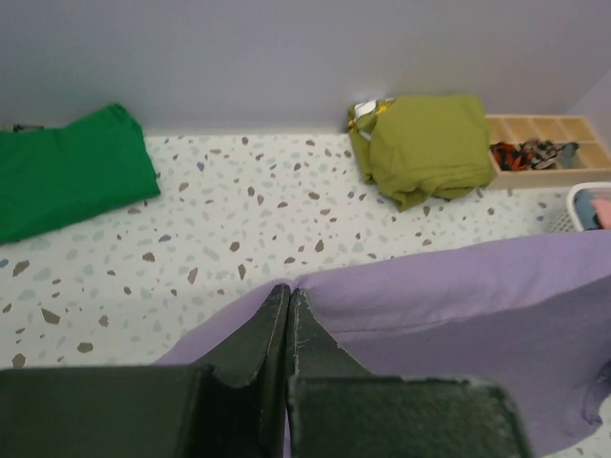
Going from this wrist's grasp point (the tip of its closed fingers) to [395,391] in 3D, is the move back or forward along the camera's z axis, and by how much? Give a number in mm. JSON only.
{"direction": "back", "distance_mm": 116}

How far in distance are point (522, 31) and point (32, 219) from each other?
2.848 feet

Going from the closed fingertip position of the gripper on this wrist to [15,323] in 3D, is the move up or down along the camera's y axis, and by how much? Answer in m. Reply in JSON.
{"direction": "down", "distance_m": 0.098}

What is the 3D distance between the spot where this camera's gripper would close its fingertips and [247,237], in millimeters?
475

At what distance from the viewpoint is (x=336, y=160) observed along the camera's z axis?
72.9 centimetres

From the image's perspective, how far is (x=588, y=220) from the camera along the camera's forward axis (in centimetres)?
66.8

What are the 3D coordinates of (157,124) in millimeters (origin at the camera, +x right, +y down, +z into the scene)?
(-290, -202, 693)

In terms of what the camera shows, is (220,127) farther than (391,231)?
Yes

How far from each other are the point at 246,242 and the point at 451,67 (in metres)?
0.51

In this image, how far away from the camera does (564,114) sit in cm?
89.9

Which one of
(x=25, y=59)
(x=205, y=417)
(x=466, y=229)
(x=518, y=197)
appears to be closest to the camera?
(x=205, y=417)

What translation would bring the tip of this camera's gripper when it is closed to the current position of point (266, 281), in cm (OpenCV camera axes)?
(-6.2, 5.2, 43.3)

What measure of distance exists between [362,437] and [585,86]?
105.7 centimetres

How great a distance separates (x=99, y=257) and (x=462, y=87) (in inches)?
29.17

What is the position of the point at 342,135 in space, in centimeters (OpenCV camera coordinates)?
(6.3, -19.7, 76.4)

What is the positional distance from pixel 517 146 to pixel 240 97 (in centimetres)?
56.9

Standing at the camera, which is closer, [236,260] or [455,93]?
[236,260]

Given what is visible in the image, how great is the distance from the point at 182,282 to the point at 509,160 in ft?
2.15

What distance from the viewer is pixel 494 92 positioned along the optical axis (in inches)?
31.01

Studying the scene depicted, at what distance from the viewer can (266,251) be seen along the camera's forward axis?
1.989 ft

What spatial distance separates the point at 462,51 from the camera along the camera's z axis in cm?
68.0

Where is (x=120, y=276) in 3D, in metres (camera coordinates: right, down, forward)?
(-0.281, 0.065, 0.544)

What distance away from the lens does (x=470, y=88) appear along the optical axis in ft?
2.52

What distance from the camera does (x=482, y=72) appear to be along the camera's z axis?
2.413 ft

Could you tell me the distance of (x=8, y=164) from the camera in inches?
22.14

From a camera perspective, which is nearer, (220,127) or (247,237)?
(247,237)

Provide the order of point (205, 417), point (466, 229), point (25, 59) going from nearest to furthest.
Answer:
point (205, 417), point (25, 59), point (466, 229)
